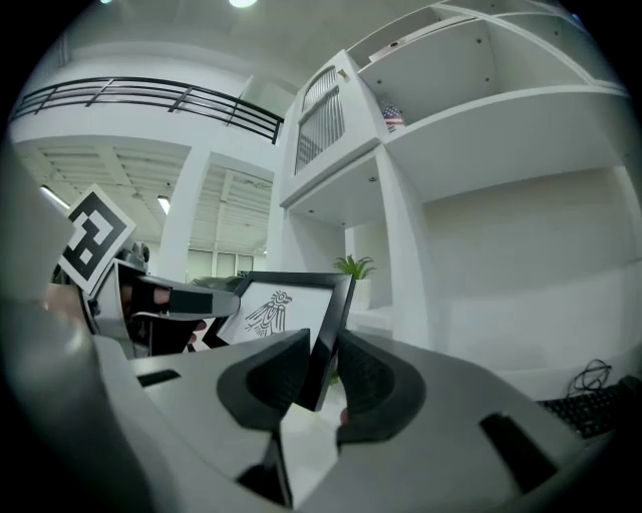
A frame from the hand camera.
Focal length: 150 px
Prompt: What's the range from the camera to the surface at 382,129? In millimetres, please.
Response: 215

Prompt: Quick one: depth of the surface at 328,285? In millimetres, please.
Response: 137

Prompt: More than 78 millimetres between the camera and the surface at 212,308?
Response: yes

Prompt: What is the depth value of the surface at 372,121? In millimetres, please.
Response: 193

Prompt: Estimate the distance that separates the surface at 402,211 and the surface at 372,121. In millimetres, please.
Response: 161

